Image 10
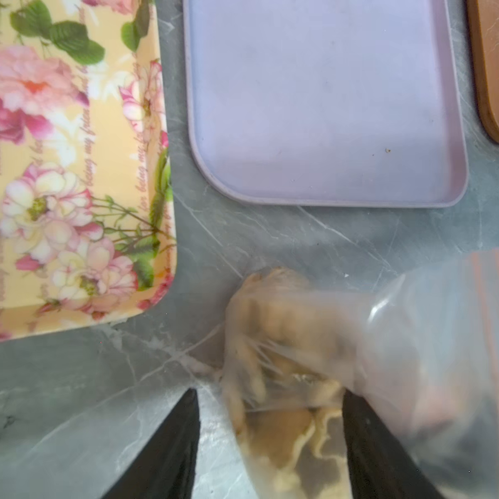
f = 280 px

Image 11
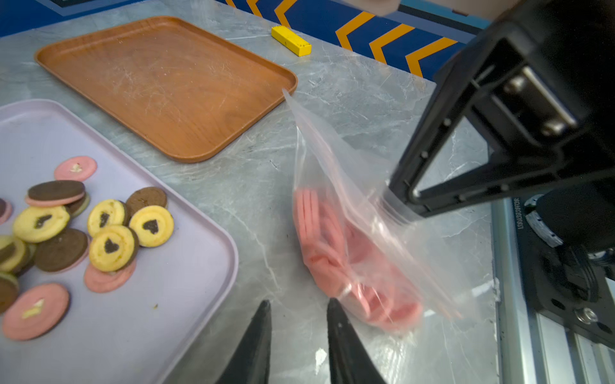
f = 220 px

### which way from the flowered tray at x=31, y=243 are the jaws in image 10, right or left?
right

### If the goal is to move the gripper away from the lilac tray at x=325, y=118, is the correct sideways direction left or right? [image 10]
left

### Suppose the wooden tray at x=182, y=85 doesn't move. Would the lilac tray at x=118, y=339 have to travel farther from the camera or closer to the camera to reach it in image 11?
farther

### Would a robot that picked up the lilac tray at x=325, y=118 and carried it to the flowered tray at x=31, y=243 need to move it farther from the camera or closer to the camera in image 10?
closer

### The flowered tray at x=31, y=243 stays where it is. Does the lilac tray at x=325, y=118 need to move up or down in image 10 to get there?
down

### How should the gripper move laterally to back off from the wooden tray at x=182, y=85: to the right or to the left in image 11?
right

